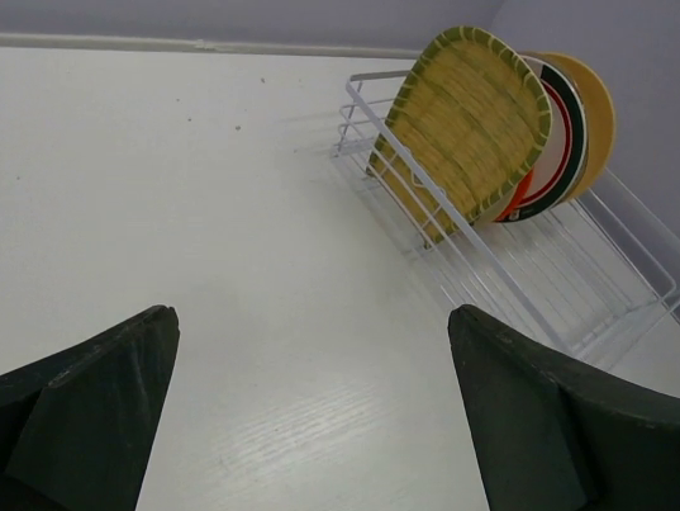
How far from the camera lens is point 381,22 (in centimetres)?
82.1

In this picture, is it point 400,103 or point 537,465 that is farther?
point 400,103

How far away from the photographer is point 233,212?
52.5 cm

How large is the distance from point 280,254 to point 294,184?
4.16 inches

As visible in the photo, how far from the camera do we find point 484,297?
59.2 centimetres

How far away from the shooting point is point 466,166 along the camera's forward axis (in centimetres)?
52.4

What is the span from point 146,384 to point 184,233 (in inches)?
15.01

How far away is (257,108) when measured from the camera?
0.637 metres

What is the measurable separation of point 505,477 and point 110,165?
498 millimetres

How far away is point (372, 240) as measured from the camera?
0.579 metres

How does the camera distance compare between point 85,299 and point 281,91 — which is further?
point 281,91

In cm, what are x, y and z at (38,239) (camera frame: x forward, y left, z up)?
(42.6, 26.4, 1.4)

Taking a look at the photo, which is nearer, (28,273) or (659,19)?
(28,273)

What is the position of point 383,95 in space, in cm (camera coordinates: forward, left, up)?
(76.8, -6.6, 24.7)

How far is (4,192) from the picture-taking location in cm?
43.9

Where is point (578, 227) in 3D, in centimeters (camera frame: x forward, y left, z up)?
(75.7, -36.3, 4.2)

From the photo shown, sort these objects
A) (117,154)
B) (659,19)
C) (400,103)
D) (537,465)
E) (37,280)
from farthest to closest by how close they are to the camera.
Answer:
(659,19)
(400,103)
(117,154)
(37,280)
(537,465)

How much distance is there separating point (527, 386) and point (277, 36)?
756mm

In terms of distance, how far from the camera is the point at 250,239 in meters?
0.513

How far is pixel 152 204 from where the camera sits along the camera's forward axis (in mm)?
492

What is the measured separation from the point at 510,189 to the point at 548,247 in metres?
0.207

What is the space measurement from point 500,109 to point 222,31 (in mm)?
428

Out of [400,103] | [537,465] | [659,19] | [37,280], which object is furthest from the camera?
[659,19]
